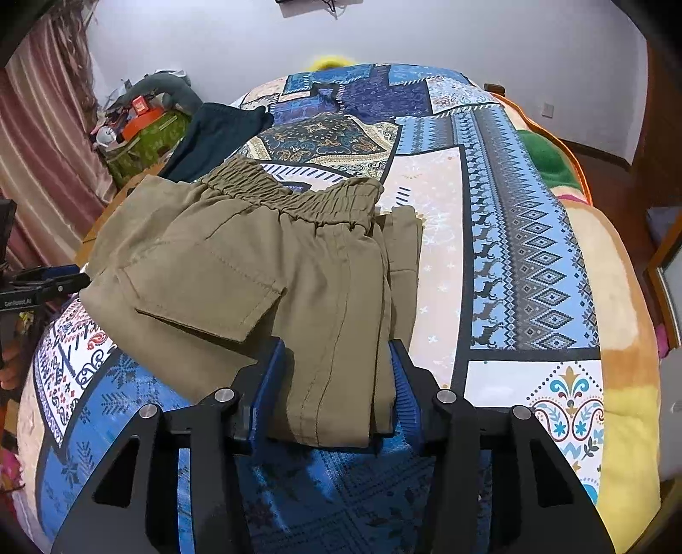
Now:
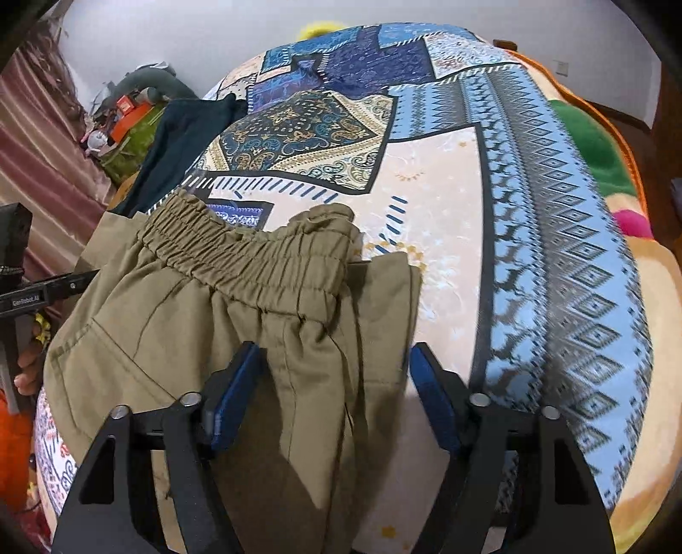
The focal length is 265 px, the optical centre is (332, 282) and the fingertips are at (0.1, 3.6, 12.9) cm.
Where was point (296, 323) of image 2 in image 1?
[348, 226]
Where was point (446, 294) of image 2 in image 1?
[440, 235]
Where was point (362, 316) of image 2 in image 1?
[386, 238]
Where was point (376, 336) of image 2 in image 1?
[397, 247]
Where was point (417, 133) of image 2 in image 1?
[416, 150]
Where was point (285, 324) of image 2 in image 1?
[341, 226]
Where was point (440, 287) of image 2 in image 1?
[436, 232]
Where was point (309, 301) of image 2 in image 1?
[357, 215]
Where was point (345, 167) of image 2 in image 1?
[363, 168]
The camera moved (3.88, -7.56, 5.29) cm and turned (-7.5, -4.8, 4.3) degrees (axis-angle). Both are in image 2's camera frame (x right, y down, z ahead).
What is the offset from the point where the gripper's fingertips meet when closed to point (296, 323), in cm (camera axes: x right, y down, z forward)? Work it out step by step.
In image 1: (348, 226)
Lens distortion: small
With the camera's turn undone = (348, 226) rotated by (7.5, 4.8, -4.3) degrees = (366, 186)
Parallax in y = 186 − 323 = -137 px
Pixels from centre = 186 − 282 = -96 px
Depth = (focal length × move down − pixels from centre × move ahead) ÷ parallax = (265 × (-7.56) − (-96) × 5.29) ÷ (-137) = (-2003.4 − (-507.84)) ÷ (-137) = -1495.56 ÷ (-137) = 10.9 cm
Right of the camera = (x − centre x) × depth ÷ focal length = (296 − 332) × 10.9 ÷ 265 = -1.5 cm
Down from the camera = (y − centre y) × depth ÷ focal length = (323 − 282) × 10.9 ÷ 265 = 1.7 cm
From the fingertips = (right, down, depth) − fingertips = (-1.5, 1.7, 10.9) − (0.1, 3.6, 12.9) = (-1.6, -1.9, -2.0) cm
Between the fingers? no
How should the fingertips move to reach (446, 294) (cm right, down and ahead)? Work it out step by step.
In image 1: (440, 235)
Lens distortion: too large to triangulate
Depth by eye ≈ 12.5 cm
Right of the camera ≈ 5.7 cm
Down from the camera ≈ 0.6 cm
From the fingertips = (right, down, depth) − fingertips = (5.7, 0.6, 12.5) − (0.1, 3.6, 12.9) = (5.6, -3.0, -0.4) cm
Between the fingers? no
